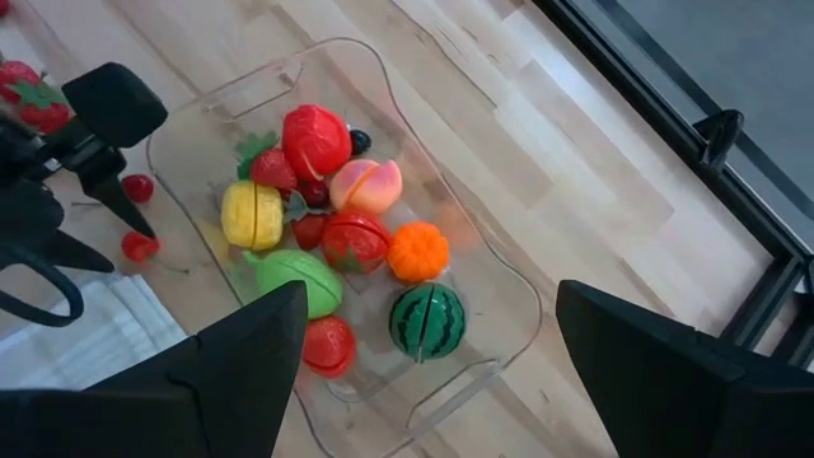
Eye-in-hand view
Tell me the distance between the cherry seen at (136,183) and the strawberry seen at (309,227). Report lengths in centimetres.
Roughly 14.6 cm in a straight line.
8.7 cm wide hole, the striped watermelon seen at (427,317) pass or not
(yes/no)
Yes.
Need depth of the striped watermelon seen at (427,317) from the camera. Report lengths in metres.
About 0.309 m.
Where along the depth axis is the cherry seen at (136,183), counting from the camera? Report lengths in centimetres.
Roughly 33.3 cm.
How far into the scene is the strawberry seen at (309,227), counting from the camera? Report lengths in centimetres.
Depth: 32.8 cm.
